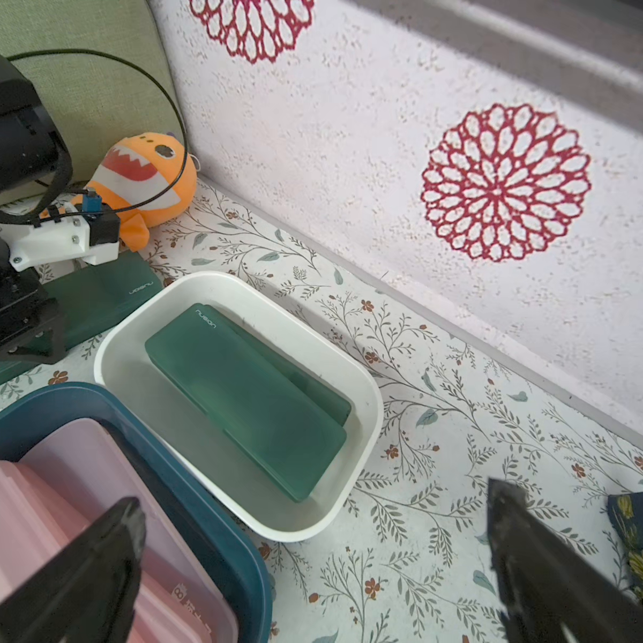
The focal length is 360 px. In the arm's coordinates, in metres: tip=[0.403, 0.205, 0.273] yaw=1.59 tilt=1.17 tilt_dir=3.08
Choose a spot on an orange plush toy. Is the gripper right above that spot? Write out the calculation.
Orange plush toy: pixel (139, 172)
Going straight down, the gripper lands at: (266, 589)
Gap right in the picture ≈ -0.189 m
Gap up in the picture ≈ 0.374 m
Picture right, in the arm's axes = (cos(yaw), sin(yaw)) = (cos(1.59), sin(1.59)) = (-0.019, 1.000)
Picture up, in the arm's axes = (-sin(yaw), cos(yaw)) = (-1.000, -0.019)
Move = gap right * picture right + gap up * picture up = -0.189 * (-0.019, 1.000) + 0.374 * (-1.000, -0.019) = (-0.370, -0.196) m
Goal = tip + move = (0.403, 0.205) + (-0.370, -0.196) = (0.033, 0.009) m
Distance to move = sqrt((-0.370)^2 + (-0.196)^2) = 0.419 m
Lined up (within 0.02 m)? 0.419 >= 0.02, so no
